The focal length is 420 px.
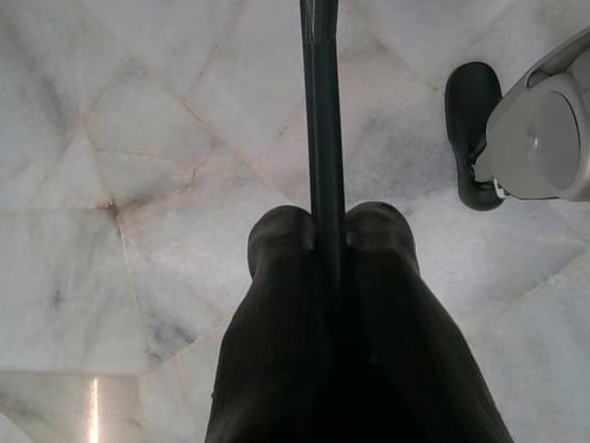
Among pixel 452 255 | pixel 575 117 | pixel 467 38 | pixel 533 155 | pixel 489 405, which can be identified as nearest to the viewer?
pixel 489 405

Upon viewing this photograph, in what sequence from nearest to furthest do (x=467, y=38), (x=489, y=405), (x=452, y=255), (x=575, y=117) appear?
(x=489, y=405)
(x=575, y=117)
(x=467, y=38)
(x=452, y=255)

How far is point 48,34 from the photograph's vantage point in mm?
610

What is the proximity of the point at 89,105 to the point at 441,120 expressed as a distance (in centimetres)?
50.8

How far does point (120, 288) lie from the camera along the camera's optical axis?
0.695m

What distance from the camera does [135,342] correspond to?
71.8cm

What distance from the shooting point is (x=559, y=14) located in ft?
1.653

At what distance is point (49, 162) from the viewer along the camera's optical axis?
0.664m

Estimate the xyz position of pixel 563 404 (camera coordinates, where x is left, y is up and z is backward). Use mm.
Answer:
(-392, -268, -622)

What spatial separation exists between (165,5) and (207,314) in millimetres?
458

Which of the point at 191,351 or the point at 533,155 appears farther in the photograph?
the point at 191,351

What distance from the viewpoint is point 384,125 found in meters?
0.562

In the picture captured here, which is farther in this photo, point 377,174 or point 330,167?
point 377,174

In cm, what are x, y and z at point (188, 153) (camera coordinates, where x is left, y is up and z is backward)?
(15.5, 9.9, -61.5)

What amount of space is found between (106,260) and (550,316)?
26.62 inches

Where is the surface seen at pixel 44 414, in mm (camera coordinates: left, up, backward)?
(484, -373, -815)

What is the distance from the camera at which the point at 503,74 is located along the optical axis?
0.530 metres

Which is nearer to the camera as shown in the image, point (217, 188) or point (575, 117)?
point (575, 117)

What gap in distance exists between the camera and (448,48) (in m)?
0.527

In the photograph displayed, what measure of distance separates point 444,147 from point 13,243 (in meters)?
0.711

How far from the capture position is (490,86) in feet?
1.699

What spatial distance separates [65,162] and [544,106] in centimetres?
65.3

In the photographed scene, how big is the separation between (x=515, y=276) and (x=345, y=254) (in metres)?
0.599
